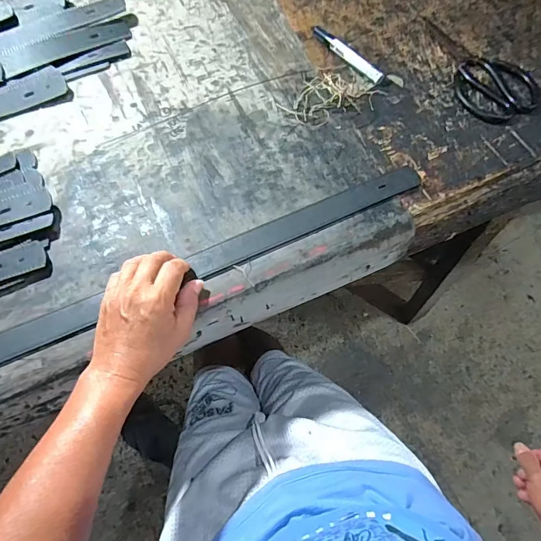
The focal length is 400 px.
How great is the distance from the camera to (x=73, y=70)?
559mm

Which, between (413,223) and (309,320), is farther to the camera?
(309,320)

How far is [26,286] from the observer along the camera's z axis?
43.6 cm

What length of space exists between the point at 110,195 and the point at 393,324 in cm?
95.2

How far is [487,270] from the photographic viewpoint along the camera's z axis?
1272mm

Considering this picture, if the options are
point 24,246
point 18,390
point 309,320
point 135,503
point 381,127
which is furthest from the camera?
point 309,320

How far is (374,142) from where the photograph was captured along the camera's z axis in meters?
0.52

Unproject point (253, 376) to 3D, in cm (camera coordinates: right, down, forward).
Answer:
(-3.0, 19.0, 71.4)

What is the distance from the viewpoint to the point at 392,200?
1.556 feet

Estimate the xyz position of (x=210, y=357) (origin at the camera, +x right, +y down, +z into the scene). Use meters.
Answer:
(-0.130, 0.190, 0.866)

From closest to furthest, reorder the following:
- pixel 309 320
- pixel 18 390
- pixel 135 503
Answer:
pixel 18 390 → pixel 135 503 → pixel 309 320

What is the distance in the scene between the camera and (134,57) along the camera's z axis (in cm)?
57.9

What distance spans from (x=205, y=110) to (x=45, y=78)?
22.0cm

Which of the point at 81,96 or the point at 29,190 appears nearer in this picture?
the point at 29,190

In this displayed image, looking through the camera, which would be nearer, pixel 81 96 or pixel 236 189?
pixel 236 189

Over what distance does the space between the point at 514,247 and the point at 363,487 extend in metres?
1.18

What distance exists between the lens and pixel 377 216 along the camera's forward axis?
467mm

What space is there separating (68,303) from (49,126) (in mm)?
259

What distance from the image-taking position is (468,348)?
1.19m

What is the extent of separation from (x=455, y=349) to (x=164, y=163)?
103.7 cm

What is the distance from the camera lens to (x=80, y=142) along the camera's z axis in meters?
0.52

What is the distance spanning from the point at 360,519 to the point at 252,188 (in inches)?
14.16

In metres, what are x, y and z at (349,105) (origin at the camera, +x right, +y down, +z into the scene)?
(0.108, -0.225, 0.541)
